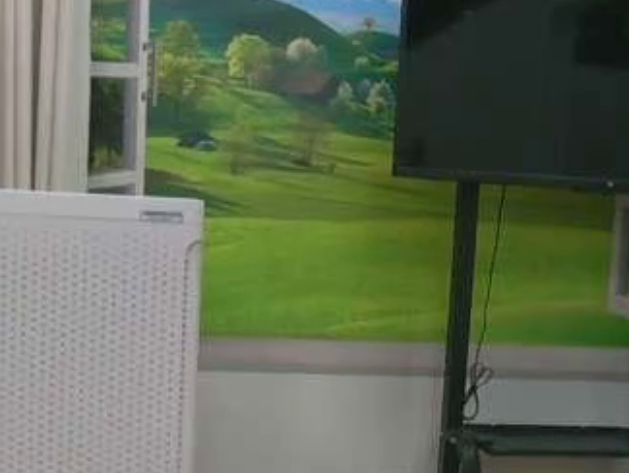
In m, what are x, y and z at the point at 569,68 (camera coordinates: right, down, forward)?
(0.531, -0.343, 1.703)

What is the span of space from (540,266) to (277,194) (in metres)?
0.68

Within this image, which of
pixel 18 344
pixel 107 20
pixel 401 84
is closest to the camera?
pixel 18 344

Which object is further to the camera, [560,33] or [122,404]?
[560,33]

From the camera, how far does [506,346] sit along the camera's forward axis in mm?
1937

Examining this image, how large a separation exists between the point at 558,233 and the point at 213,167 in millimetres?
866

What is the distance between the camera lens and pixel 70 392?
126.6 centimetres

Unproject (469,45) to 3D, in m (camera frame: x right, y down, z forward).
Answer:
(0.314, -0.385, 1.663)

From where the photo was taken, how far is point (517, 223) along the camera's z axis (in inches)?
76.67

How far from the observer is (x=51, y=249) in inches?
49.94

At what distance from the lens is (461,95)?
1.66 meters

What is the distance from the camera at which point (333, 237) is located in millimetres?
1879

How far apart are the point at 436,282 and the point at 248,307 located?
46.7 cm

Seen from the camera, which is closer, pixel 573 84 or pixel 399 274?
pixel 573 84

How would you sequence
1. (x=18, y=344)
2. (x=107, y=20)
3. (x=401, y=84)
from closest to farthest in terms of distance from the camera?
1. (x=18, y=344)
2. (x=401, y=84)
3. (x=107, y=20)

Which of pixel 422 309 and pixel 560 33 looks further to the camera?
pixel 422 309

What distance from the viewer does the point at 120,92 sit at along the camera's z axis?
5.949ft

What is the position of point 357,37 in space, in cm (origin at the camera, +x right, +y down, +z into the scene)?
(9.7, -46.4, 190.1)

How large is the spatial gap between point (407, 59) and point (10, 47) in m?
0.83

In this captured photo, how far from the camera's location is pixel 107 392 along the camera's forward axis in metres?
1.28

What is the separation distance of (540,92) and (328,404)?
2.793ft

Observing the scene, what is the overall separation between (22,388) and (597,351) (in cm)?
141.1

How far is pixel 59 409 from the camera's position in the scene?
49.67 inches
